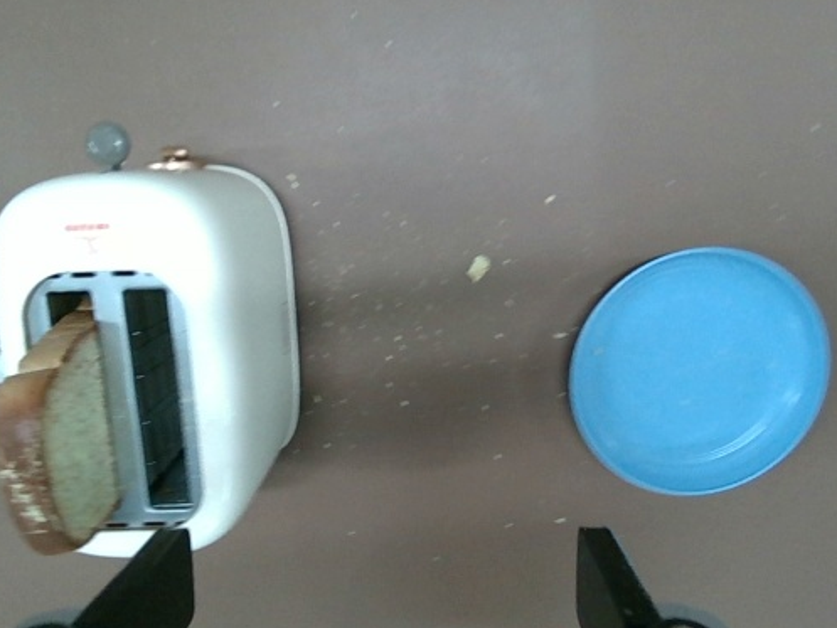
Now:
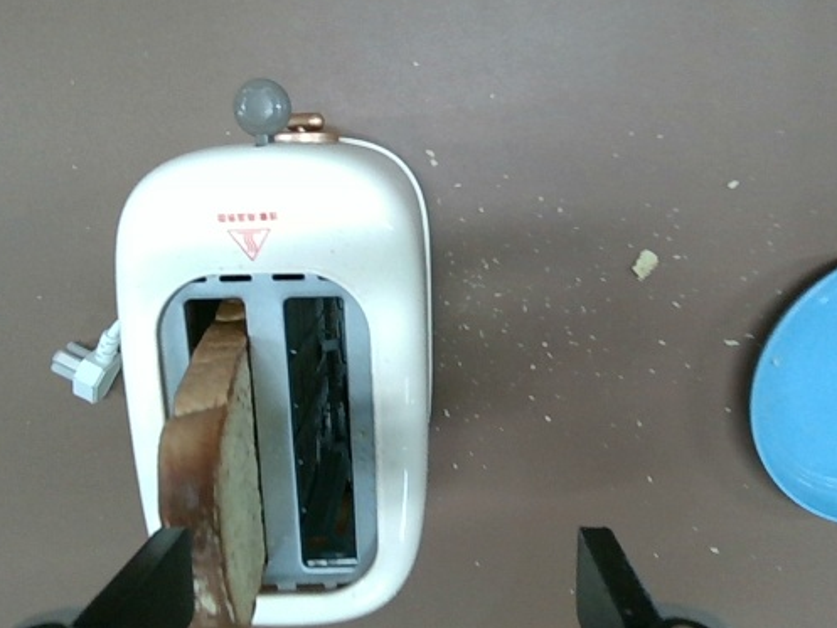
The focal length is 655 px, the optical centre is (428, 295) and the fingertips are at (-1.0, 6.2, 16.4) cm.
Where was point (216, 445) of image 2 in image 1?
[42, 394]
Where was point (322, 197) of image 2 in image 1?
[144, 211]
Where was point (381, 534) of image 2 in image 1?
[207, 480]
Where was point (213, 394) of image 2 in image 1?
[49, 359]
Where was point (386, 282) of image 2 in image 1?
[198, 276]
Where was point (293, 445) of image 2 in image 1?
[137, 408]
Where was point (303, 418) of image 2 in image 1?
[152, 389]
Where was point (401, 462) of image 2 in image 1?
[221, 420]
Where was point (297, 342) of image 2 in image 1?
[142, 327]
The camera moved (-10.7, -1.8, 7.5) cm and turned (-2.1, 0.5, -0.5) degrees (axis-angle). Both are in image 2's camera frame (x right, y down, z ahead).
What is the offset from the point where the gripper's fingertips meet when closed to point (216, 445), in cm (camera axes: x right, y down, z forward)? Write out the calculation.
Match in image 1: (42, 394)
Lens distortion: small
With the camera's turn undone = (42, 394) rotated by (2.1, -0.5, 0.5) degrees = (35, 367)
Disparity in x = 35 - 216 = -181 px
Pixels from centre = 35 - 428 = -393 px
Depth = (focal length · move right - pixels from centre · move ahead) / disparity = (655 · (-10.7) - (-393) · 7.5) / (-181) = (-7008.5 - (-2947.5)) / (-181) = -4061 / (-181) = 22.4 cm
Right of the camera = (x - centre x) · depth / focal length = (216 - 428) · 22.4 / 655 = -7.3 cm
Down from the camera = (y - centre y) · depth / focal length = (445 - 295) · 22.4 / 655 = 5.1 cm
Offset = (right, down, depth) - fingertips = (-7.3, 5.1, 22.4) - (-1.0, 6.2, 16.4) = (-6.3, -1.1, 6.0) cm
Between the fingers? no
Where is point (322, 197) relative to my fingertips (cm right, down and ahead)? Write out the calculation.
Match in image 1: (144, 211)
Lens distortion: small
With the camera's turn undone = (144, 211) rotated by (2.1, -0.5, 0.5) degrees = (136, 184)
Disparity in x = 136 - 322 = -186 px
Pixels from centre = 136 - 428 = -292 px
Depth = (focal length · move right - pixels from centre · move ahead) / disparity = (655 · (-10.7) - (-292) · 7.5) / (-186) = (-7008.5 - (-2190)) / (-186) = -4818.5 / (-186) = 25.9 cm
Right of the camera = (x - centre x) · depth / focal length = (322 - 428) · 25.9 / 655 = -4.2 cm
Down from the camera = (y - centre y) · depth / focal length = (197 - 295) · 25.9 / 655 = -3.9 cm
Offset = (right, down, depth) - fingertips = (-4.2, -3.9, 25.9) - (-1.0, 6.2, 16.4) = (-3.2, -10.1, 9.5) cm
Between the fingers? no
